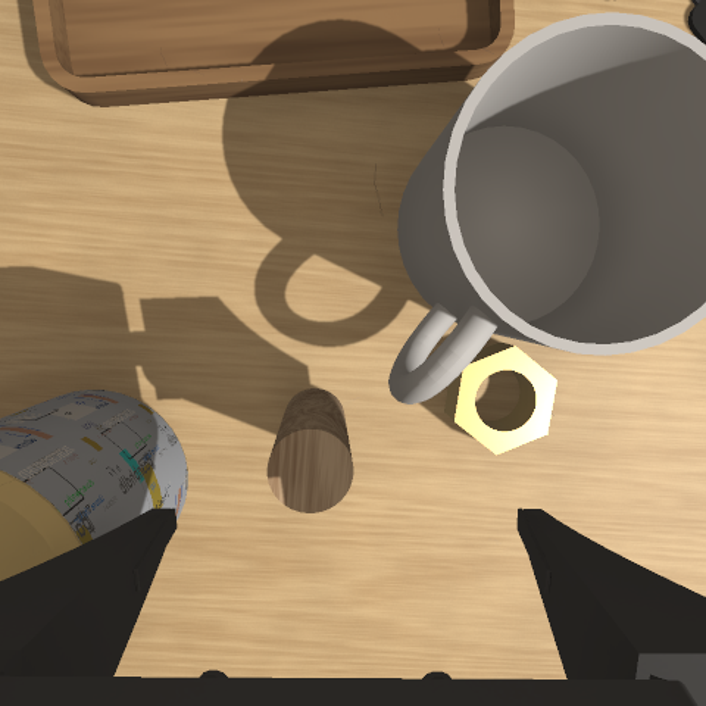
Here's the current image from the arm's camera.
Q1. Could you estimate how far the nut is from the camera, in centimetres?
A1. ~25 cm

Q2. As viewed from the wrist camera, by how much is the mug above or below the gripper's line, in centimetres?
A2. 9 cm up

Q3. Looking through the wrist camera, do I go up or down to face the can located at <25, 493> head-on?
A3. up

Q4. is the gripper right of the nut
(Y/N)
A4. N

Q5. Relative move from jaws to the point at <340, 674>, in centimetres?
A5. 1 cm to the left, 12 cm down, 7 cm forward

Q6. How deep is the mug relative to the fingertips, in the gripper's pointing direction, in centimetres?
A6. ~11 cm

